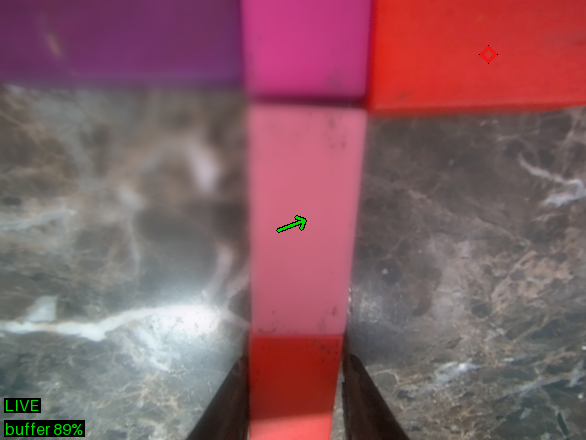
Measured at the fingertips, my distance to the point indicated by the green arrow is 5.9 cm.
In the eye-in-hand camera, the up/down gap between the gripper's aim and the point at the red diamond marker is 9.6 cm up.
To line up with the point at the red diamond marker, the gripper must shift right.
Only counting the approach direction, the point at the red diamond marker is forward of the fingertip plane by 0.7 cm.
